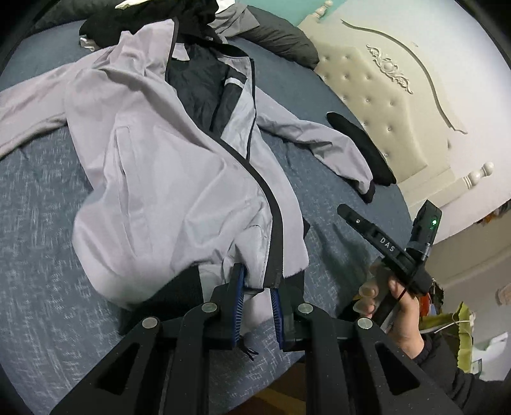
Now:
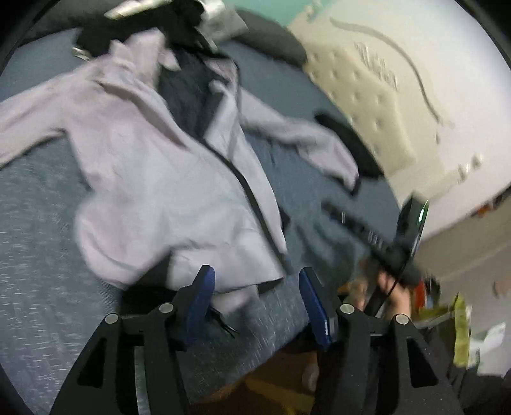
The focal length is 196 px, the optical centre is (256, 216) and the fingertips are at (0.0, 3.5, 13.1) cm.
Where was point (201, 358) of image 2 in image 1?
[215, 379]
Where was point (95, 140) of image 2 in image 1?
[99, 133]
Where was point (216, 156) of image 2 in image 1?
[234, 156]
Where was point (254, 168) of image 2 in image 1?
[273, 169]
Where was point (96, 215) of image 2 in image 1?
[98, 218]
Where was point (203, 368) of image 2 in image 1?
[216, 388]
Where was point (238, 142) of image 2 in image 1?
[255, 142]
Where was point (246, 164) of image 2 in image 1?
[265, 165]
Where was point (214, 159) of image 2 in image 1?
[232, 158]
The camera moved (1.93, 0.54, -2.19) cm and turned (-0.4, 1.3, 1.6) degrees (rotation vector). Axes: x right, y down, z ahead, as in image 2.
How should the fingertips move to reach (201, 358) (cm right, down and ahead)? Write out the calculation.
In image 1: (215, 379)
Lens distortion: too large to triangulate
Depth by eye ≈ 16.5 cm
Right of the camera ≈ -5.9 cm
Down from the camera ≈ 15.3 cm
From the fingertips = (right, down, depth) - fingertips = (-5.9, 15.3, 16.5) - (0.0, 3.5, 13.1) = (-5.9, 11.8, 3.4) cm
Is that point where the fingertips would close? no
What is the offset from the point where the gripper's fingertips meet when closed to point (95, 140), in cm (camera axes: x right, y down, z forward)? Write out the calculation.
In image 1: (99, 133)
Lens distortion: too large to triangulate
Depth by eye ≈ 17.1 cm
Right of the camera ≈ -20.3 cm
Down from the camera ≈ -9.6 cm
From the fingertips = (right, down, depth) - fingertips = (-20.3, -9.6, 17.1) - (0.0, 3.5, 13.1) = (-20.3, -13.1, 4.0) cm
Is that point where the fingertips would close? no
